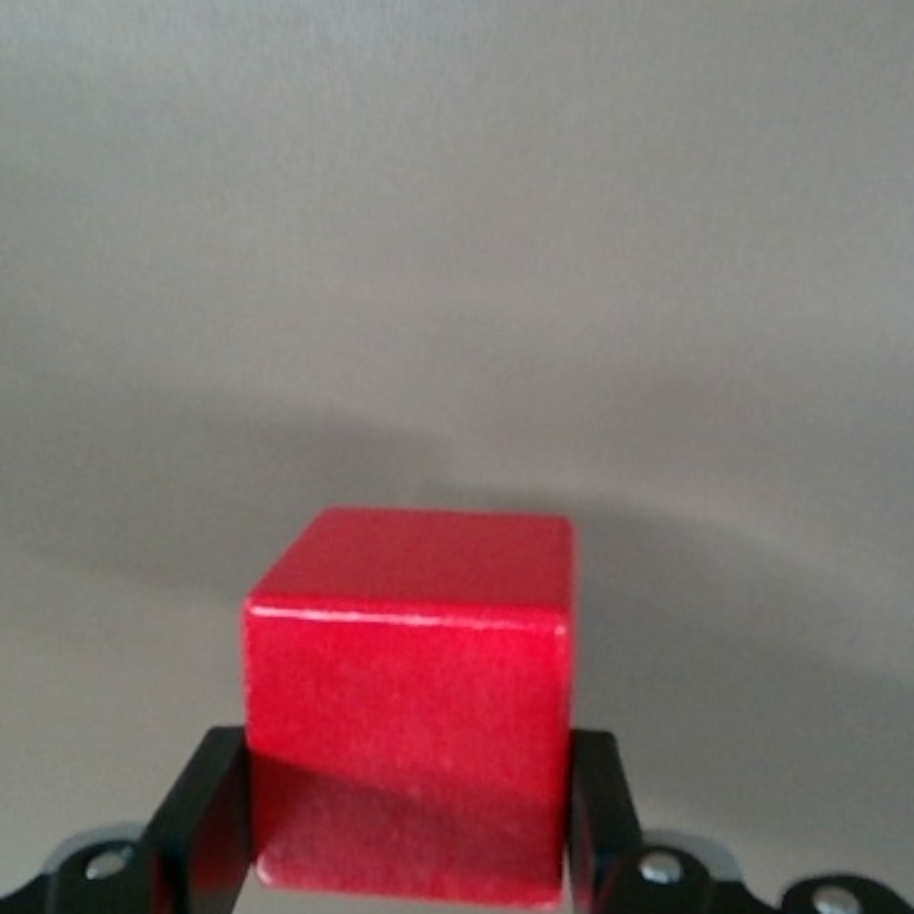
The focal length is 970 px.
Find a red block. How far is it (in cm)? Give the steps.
Location: (410, 692)
Opposite edges: (243, 701), (570, 712)
Size in pixels = sqrt((570 - 243)^2 + (712 - 701)^2) = 327 px
Physical size: about 5.0 cm
Distance = focal length * physical size / size in pixels = 970 * 5.0 / 327 = 14.8 cm
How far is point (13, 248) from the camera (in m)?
0.24
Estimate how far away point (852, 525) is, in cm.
24.1
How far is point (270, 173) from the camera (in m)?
0.23
